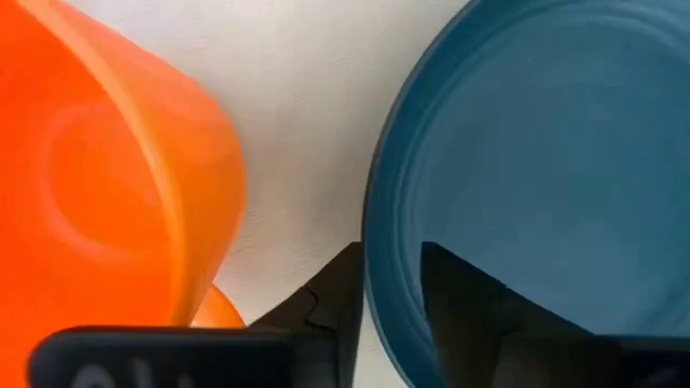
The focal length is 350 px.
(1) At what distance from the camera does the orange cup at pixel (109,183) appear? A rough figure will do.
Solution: 126 mm
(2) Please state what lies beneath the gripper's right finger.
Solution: The right finger is positioned over a blue plate.
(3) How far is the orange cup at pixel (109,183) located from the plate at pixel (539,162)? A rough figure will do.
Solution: 158 mm
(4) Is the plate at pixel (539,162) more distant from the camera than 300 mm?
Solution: Nope
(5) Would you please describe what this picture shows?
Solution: The picture shows the two dark fingers of a gripper above a pale surface, with an orange cup on the left and a round blue plate on the right.
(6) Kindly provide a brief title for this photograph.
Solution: Gripper Above Tableware
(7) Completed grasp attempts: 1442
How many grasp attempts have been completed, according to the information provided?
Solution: A total of 1442 grasp attempts have been completed.
